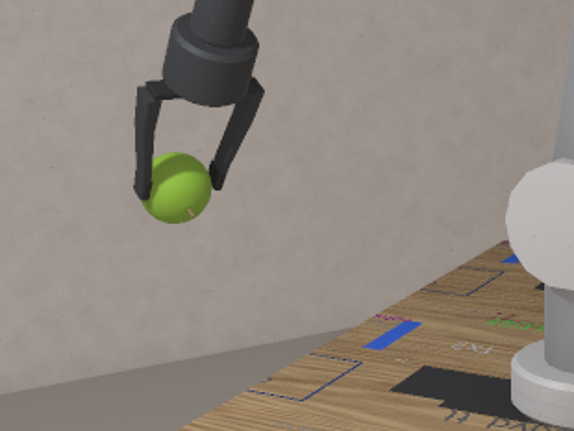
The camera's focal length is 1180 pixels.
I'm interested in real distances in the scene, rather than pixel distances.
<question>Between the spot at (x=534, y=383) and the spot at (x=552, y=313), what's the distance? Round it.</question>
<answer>approx. 5 cm</answer>
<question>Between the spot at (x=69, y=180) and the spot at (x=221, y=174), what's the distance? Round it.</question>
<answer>approx. 190 cm</answer>
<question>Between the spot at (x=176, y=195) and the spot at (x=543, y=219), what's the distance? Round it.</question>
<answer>approx. 39 cm</answer>
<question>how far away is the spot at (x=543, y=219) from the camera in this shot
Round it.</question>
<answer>approx. 81 cm</answer>
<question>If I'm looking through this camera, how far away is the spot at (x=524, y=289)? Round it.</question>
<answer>approx. 116 cm</answer>
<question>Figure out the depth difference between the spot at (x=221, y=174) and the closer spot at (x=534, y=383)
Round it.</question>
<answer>approx. 27 cm</answer>
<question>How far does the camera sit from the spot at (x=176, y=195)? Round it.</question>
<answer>approx. 108 cm</answer>
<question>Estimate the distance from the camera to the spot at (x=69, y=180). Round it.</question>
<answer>approx. 294 cm</answer>
